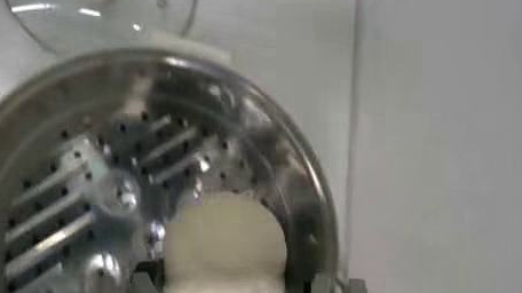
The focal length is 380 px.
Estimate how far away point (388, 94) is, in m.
0.55
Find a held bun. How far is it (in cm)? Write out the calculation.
Position in the image: (219, 253)
Edges: (166, 247), (286, 247)
Size in the image = 286 − 166 = 120 px
Real size ≈ 7.3 cm
Distance from the camera = focal length × real size ÷ size in the image = 380 × 7.3 ÷ 120 = 23.1 cm
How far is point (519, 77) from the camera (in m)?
0.36
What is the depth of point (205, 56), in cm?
35.1
